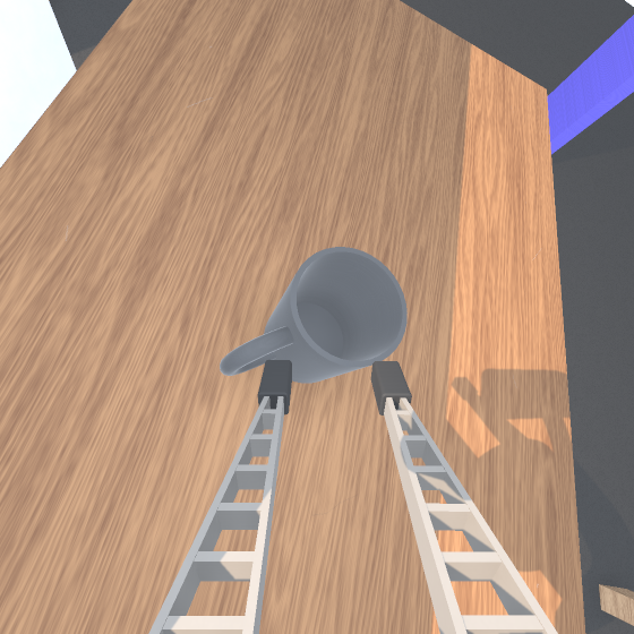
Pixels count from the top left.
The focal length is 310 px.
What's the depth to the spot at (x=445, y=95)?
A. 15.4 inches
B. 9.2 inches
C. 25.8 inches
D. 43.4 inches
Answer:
A. 15.4 inches
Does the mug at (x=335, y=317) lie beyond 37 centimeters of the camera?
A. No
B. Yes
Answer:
A. No
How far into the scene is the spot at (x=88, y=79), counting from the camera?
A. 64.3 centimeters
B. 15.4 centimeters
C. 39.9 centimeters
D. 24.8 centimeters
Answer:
D. 24.8 centimeters
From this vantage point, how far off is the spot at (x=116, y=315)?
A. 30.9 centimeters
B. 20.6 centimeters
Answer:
B. 20.6 centimeters
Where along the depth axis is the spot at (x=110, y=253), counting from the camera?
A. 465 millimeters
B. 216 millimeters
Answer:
B. 216 millimeters
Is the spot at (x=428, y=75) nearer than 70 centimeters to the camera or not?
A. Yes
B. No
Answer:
A. Yes
